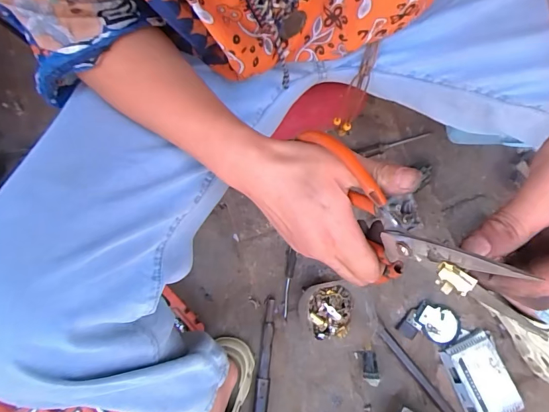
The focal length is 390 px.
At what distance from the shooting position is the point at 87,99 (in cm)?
34.8

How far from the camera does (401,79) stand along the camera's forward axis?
0.422 meters

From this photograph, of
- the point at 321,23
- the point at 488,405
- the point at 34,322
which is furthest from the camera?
the point at 488,405

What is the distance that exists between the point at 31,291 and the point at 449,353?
2.107 ft

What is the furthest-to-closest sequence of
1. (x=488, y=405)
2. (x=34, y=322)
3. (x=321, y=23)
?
(x=488, y=405), (x=321, y=23), (x=34, y=322)

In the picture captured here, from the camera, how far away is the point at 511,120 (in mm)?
395

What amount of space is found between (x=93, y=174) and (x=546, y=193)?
300 millimetres

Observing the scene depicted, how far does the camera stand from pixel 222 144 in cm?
29.7

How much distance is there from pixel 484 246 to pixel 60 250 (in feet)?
0.901

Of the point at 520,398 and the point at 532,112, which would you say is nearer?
the point at 532,112

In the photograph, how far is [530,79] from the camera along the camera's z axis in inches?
13.58

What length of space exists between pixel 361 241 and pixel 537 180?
0.112 m

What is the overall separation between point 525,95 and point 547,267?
0.226 m

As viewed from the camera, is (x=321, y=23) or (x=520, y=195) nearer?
(x=520, y=195)

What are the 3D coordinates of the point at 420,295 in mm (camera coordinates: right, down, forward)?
(263, 161, 694)

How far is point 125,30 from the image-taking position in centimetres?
30.5

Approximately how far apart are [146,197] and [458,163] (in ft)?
2.068

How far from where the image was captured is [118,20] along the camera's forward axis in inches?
11.86

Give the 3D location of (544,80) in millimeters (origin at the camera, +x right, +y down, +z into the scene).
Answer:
(236, -110, 338)

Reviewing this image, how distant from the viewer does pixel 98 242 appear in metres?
0.288

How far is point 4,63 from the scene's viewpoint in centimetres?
81.0

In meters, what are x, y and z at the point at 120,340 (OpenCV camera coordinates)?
(-0.127, 0.111, 0.321)
